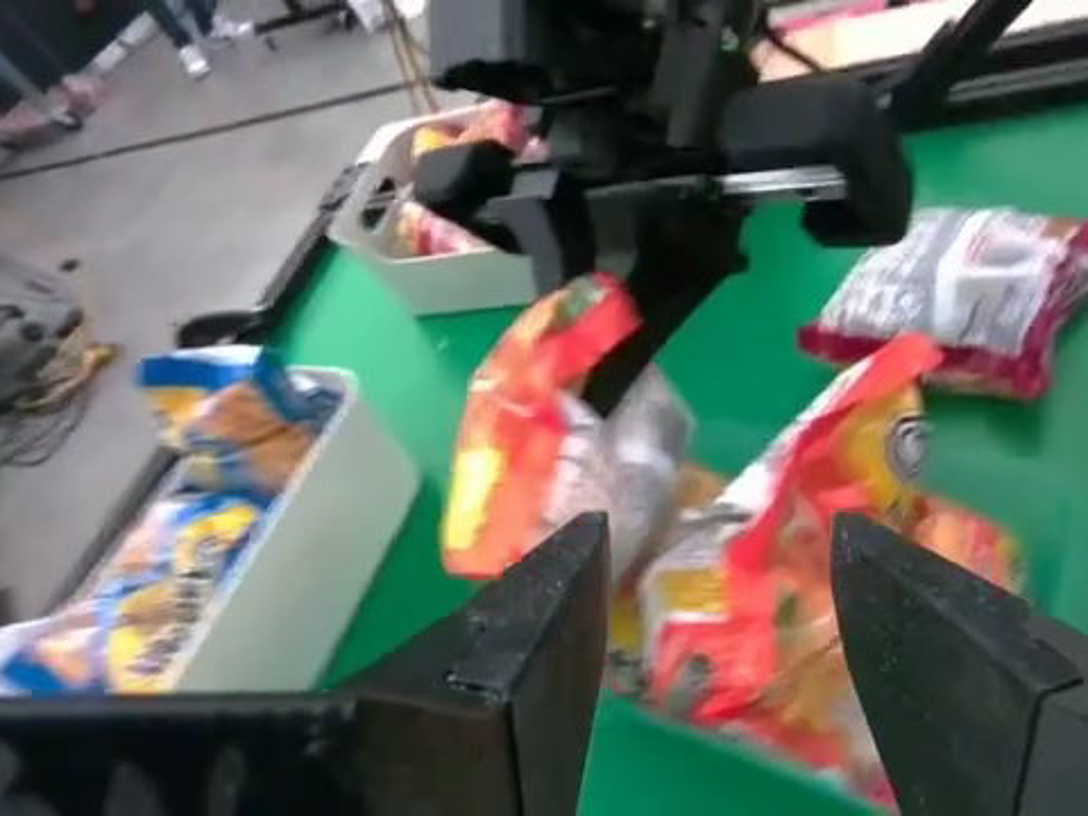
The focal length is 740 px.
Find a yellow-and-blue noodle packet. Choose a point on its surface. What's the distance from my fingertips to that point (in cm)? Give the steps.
Where the fingertips would meet: at (722, 543), depth: about 11.0 cm
Yellow-and-blue noodle packet: at (243, 415), depth: about 36.5 cm
Forward = object depth - fingertip depth = 36.5 - 11.0 = 25.5 cm
Right of the fingertips: about -21.5 cm
Down from the fingertips: about -1.8 cm
Total distance = sqrt(forward^2 + right^2 + down^2) = sqrt(25.5^2 + (-21.5)^2 + (-1.8)^2) = 33.4 cm
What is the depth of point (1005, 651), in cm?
6.5
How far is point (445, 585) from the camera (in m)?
0.391
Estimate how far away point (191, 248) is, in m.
2.835
